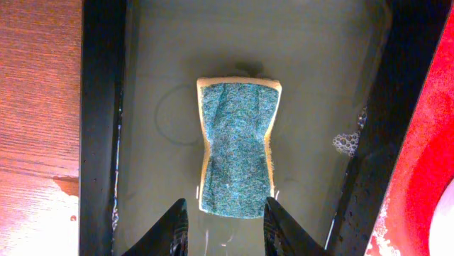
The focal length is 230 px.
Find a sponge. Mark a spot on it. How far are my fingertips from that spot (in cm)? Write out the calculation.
Where the fingertips would meet: at (224, 210), depth ≈ 9.5 cm
Sponge: at (238, 99), depth ≈ 14.3 cm
Ahead = object depth - fingertip depth = 14.3 - 9.5 = 4.8 cm
Right of the fingertips ≈ 0.8 cm
Down from the fingertips ≈ -5.1 cm
Total distance = √(ahead² + right² + down²) = √(4.8² + 0.8² + (-5.1)²) = 7.0 cm
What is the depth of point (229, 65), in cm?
16.2
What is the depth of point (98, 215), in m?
0.169
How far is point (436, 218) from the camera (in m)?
0.174
